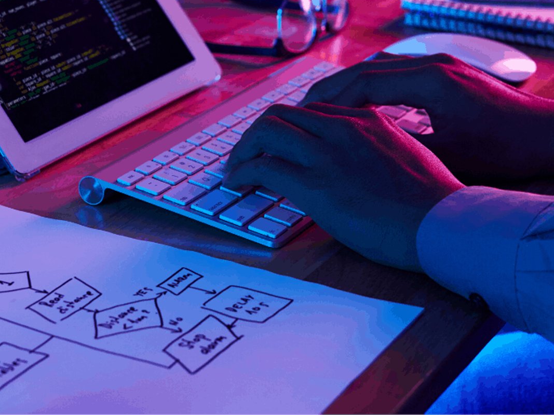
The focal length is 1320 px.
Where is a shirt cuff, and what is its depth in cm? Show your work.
Location: (480, 244)
Opposite edges: (476, 293), (483, 186)
Size in pixels = √((483 - 476)² + (293 - 186)²) = 107 px
Actual size ≈ 6.2 cm
Depth = focal length · actual size / size in pixels = 1320 · 6.2 / 107 = 76.5 cm
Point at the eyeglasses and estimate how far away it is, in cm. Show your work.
Location: (290, 16)
Opposite edges: (208, 42), (348, 12)
Size in pixels = √((348 - 208)² + (42 - 12)²) = 143 px
Actual size ≈ 11.8 cm
Depth = focal length · actual size / size in pixels = 1320 · 11.8 / 143 = 108.9 cm
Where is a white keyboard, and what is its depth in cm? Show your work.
Location: (210, 147)
Opposite edges: (91, 203), (419, 110)
Size in pixels = √((419 - 91)² + (203 - 110)²) = 341 px
Actual size ≈ 21.8 cm
Depth = focal length · actual size / size in pixels = 1320 · 21.8 / 341 = 84.4 cm
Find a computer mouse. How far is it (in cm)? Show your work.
Location: (470, 53)
Opposite edges: (370, 57), (534, 65)
Size in pixels = √((534 - 370)² + (65 - 57)²) = 164 px
Actual size ≈ 12.6 cm
Depth = focal length · actual size / size in pixels = 1320 · 12.6 / 164 = 101.4 cm
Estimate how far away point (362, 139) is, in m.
0.815
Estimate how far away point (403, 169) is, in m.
0.807
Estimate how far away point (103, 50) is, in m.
0.946
